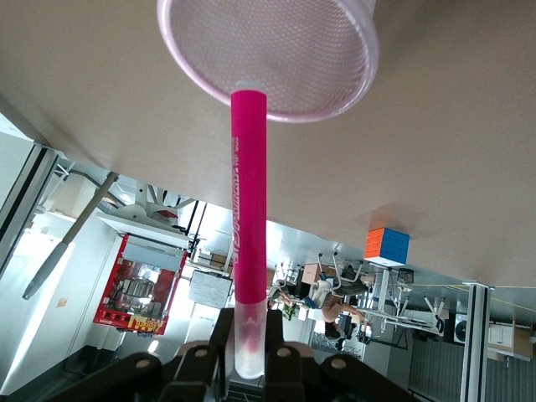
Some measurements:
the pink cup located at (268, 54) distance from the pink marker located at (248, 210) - 0.094 m
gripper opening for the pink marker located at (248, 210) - 0.014 m
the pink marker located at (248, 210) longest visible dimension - 0.124 m
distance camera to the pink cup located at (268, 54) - 0.175 m
